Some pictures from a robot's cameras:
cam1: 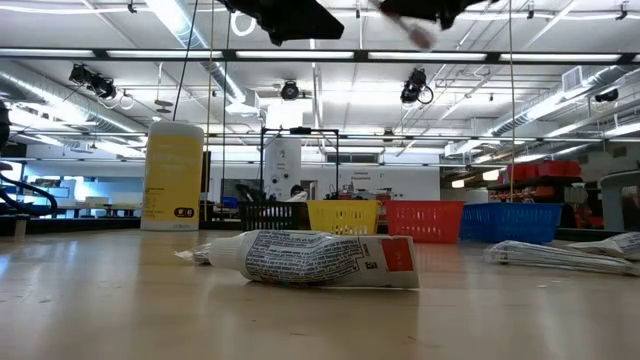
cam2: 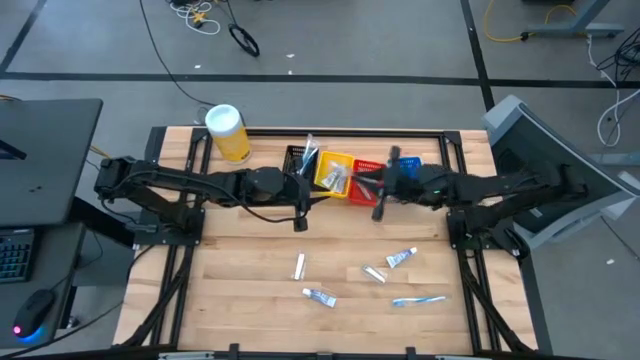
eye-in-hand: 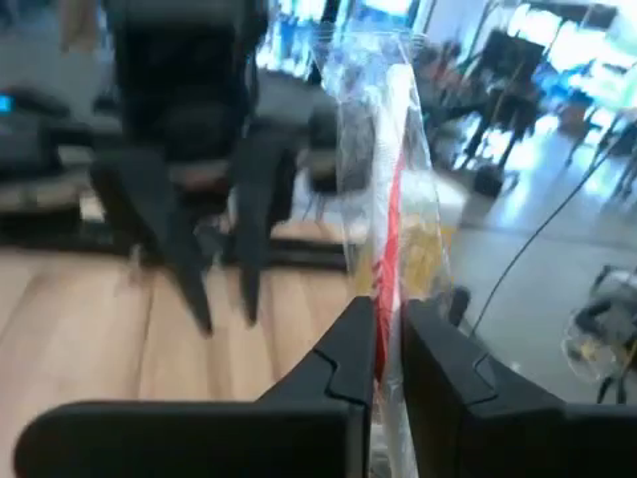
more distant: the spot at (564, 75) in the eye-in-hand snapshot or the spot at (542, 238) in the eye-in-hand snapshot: the spot at (564, 75) in the eye-in-hand snapshot
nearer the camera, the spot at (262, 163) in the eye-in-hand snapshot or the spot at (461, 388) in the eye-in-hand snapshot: the spot at (461, 388) in the eye-in-hand snapshot
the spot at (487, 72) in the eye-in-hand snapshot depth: 14 feet
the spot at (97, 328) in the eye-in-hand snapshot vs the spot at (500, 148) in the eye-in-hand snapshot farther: the spot at (500, 148) in the eye-in-hand snapshot
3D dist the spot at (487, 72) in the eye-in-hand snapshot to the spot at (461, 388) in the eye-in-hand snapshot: 16 feet
